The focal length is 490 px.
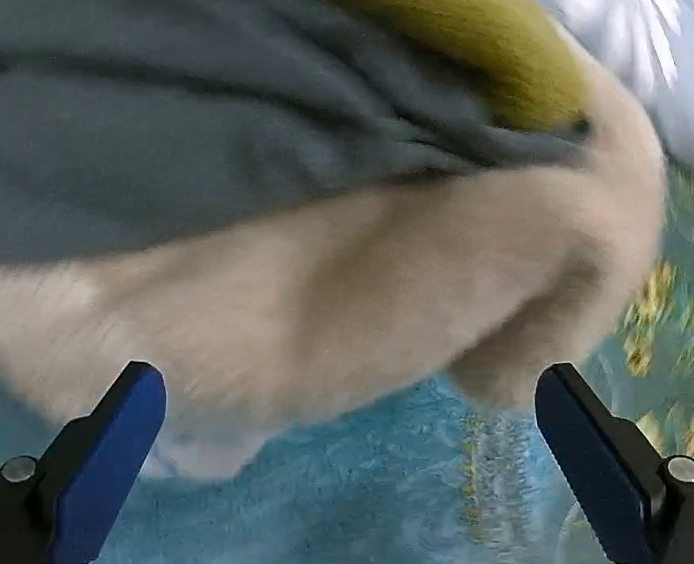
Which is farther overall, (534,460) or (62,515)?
(534,460)

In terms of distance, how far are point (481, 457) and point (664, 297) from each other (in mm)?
263

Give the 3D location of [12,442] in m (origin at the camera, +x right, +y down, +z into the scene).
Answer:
(-0.154, 0.080, 0.178)

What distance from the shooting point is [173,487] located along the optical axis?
20.1cm

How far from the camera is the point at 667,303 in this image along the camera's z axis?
1.273 feet

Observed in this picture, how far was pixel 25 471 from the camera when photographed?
0.226 feet

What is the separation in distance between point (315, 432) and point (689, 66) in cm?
49.3

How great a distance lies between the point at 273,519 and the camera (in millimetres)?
218

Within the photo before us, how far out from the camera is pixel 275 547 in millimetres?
214

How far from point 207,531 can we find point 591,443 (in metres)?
0.183

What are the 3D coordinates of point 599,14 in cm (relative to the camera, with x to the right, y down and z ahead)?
(21.5, -21.8, 32.3)

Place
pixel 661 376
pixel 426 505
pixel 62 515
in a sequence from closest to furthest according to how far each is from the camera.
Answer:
pixel 62 515
pixel 426 505
pixel 661 376

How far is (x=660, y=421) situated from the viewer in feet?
1.208

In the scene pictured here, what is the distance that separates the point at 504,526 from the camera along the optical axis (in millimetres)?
266

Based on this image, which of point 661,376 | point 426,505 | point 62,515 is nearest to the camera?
point 62,515

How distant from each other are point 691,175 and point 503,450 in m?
0.371

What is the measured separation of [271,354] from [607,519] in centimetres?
12.1

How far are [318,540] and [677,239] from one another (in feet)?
1.377

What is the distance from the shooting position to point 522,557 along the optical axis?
0.271 metres

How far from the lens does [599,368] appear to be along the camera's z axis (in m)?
0.339

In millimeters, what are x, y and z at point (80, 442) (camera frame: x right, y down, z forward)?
(-50, 32, 80)

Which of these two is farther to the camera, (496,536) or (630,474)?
(496,536)
